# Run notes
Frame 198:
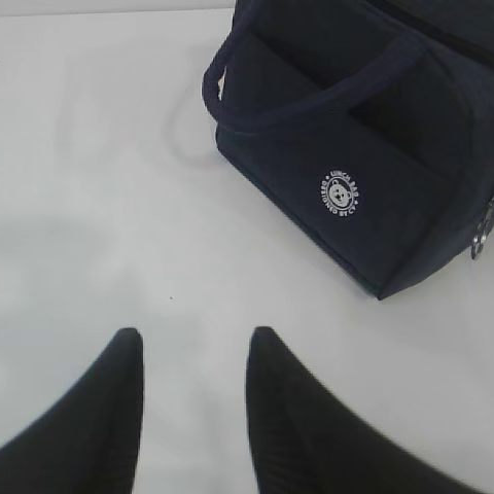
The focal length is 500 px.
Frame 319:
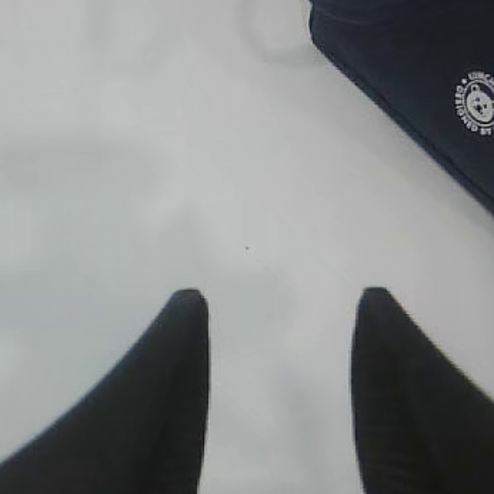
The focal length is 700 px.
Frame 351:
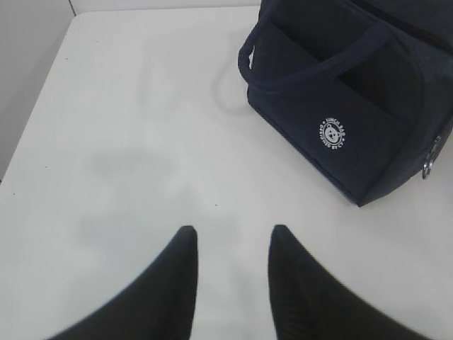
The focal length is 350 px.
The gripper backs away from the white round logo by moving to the left.
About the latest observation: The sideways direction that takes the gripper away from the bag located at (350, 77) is left.
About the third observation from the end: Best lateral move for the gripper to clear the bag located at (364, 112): left.
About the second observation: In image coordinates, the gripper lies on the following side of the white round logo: left.
